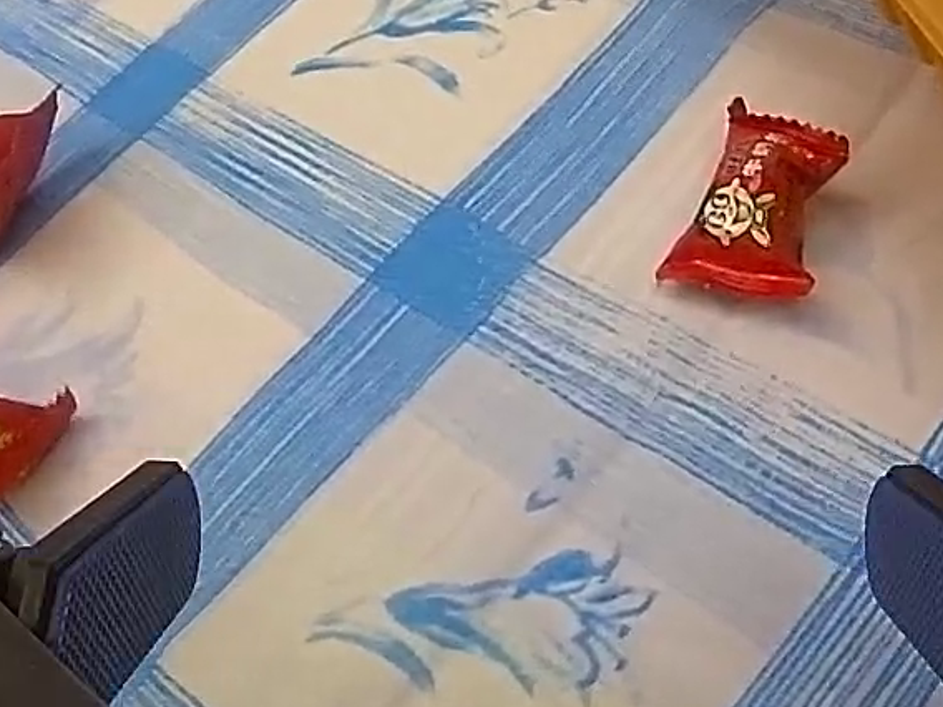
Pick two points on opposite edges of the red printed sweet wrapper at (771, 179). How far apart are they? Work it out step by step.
Physical span ≈ 3.6 cm
Opposite edges: (731, 291), (793, 119)
Apparent span = √((793 - 731)² + (291 - 119)²) = 183 px
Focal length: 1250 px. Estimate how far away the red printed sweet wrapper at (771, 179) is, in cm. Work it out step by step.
Distance = focal length · physical span / apparent span = 1250 · 3.6 / 183 = 24.6 cm
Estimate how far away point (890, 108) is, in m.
0.257
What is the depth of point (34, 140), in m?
0.286
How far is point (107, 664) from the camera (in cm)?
9.7
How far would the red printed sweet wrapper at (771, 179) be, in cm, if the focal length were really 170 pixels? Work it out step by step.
Distance = focal length · physical span / apparent span = 170 · 3.6 / 183 = 3.3 cm
